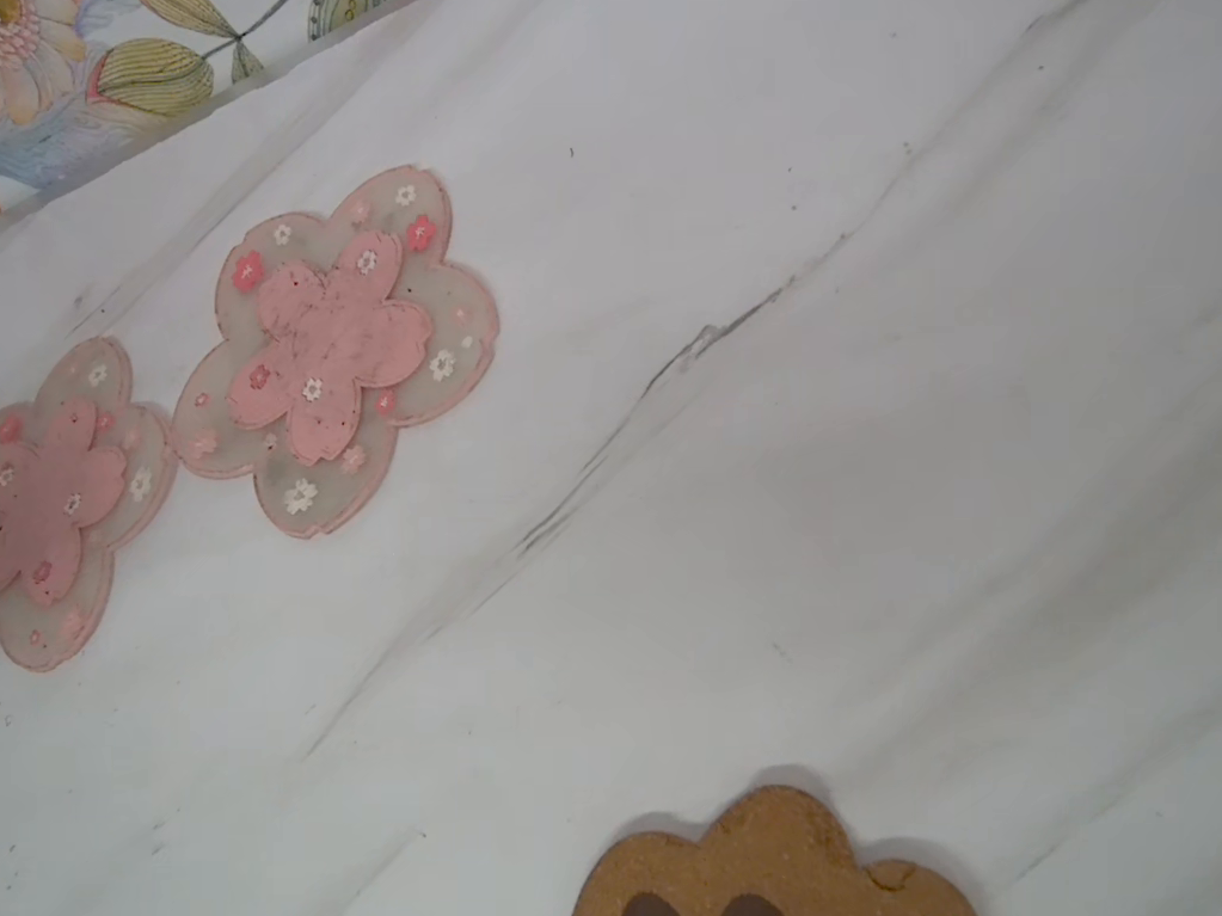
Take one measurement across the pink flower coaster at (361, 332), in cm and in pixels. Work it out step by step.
Physical size ≈ 14.4 cm
Edge pixels: (206, 475), (449, 216)
Size in the image = sqrt((449 - 206)^2 + (475 - 216)^2) = 355 px
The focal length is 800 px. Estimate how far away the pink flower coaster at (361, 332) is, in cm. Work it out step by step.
Depth = focal length * physical size / size in the image = 800 * 14.4 / 355 = 32.5 cm
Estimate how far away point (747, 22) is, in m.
0.296
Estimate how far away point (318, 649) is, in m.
0.294
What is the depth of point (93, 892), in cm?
30.4
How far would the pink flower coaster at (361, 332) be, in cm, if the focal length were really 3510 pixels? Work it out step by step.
Depth = focal length * physical size / size in the image = 3510 * 14.4 / 355 = 142.4 cm
